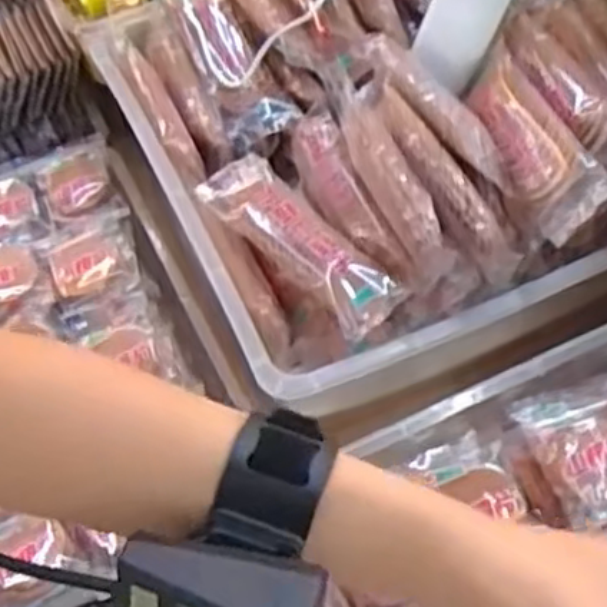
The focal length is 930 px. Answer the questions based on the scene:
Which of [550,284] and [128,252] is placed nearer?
[550,284]

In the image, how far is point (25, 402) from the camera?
0.32 meters

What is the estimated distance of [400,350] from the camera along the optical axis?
1.647 feet

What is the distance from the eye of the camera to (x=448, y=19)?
544mm

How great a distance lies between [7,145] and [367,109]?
294 millimetres

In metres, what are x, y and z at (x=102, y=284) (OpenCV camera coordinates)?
(-0.126, -0.012, 0.582)

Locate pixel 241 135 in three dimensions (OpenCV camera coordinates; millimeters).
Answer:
(-37, -101, 557)

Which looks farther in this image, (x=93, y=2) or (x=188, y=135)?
(x=93, y=2)

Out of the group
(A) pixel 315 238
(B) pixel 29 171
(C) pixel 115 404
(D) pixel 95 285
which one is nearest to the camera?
(C) pixel 115 404

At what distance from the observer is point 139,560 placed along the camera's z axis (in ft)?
1.03

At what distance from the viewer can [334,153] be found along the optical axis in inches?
20.99

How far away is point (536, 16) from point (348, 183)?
0.16 meters

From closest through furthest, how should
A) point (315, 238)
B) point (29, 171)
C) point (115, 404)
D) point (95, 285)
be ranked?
point (115, 404) < point (315, 238) < point (95, 285) < point (29, 171)

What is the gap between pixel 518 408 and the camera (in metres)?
0.48

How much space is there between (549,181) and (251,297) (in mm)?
173

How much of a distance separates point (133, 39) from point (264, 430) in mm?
360

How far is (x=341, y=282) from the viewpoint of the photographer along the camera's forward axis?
49.8cm

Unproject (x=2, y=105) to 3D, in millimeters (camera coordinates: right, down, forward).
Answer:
(-218, -143, 667)

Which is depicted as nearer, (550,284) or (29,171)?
(550,284)

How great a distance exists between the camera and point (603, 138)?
1.663 ft

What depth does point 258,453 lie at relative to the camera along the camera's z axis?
0.33 meters

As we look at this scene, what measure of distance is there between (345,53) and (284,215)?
120 millimetres

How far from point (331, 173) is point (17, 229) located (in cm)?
22.8
